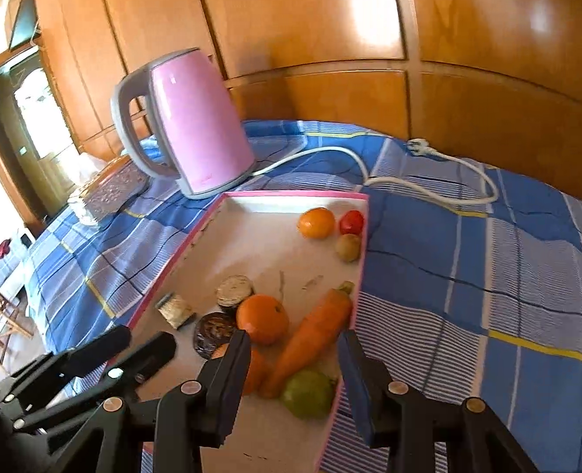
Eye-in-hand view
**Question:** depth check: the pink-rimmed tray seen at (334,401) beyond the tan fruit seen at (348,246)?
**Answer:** Nope

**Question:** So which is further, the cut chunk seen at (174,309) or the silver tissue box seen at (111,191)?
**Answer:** The silver tissue box

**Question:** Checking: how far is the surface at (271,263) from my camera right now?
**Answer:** 271 millimeters

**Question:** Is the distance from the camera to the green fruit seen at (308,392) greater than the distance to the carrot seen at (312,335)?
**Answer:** Nope

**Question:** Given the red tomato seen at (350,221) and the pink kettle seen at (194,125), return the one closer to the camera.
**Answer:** The red tomato

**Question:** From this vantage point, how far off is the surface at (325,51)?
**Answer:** 384 millimeters

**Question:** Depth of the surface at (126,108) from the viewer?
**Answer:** 288 millimeters

